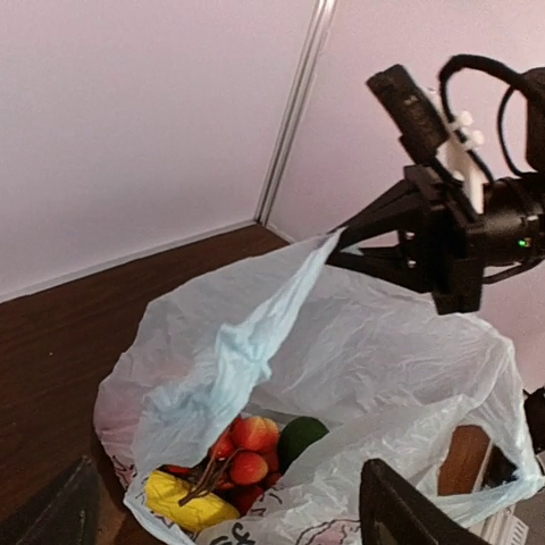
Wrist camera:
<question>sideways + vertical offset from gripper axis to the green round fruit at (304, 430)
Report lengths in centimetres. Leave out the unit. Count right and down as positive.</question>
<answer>8.2, 21.6</answer>
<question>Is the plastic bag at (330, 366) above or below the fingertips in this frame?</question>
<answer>above</answer>
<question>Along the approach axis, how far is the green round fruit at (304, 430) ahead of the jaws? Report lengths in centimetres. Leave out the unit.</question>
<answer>22.4</answer>
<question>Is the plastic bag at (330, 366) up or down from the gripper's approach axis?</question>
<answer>down</answer>
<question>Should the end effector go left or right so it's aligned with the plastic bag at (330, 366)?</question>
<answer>right</answer>
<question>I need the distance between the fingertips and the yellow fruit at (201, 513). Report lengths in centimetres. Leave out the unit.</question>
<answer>29.3</answer>
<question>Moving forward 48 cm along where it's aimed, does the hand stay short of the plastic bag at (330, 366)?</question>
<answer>nope</answer>
